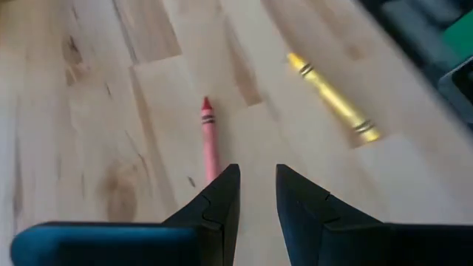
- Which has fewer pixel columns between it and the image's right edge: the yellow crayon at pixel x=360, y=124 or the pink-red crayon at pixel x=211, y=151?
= the yellow crayon
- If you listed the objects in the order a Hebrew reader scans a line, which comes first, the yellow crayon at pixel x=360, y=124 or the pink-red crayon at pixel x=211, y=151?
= the yellow crayon
